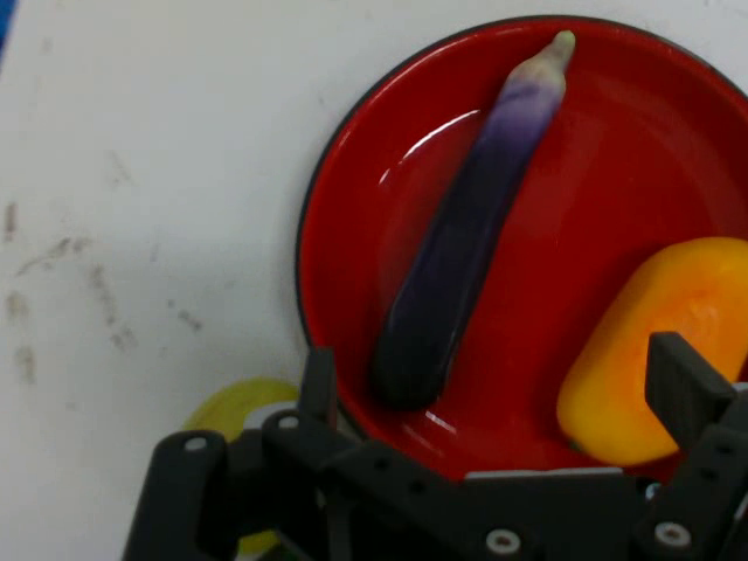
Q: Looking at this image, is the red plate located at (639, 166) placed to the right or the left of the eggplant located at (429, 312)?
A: right
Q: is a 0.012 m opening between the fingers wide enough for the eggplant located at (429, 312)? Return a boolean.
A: false
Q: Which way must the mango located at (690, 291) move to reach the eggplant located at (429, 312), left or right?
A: left
